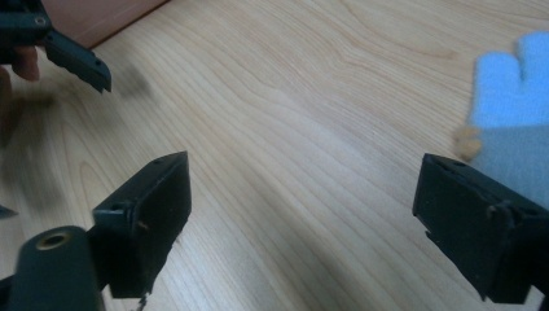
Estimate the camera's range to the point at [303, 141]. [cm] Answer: The depth is 16.5cm.
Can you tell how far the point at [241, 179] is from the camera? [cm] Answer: 16.1cm or so.
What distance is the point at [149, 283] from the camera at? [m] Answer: Close to 0.069m.
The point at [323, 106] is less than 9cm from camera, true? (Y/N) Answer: N
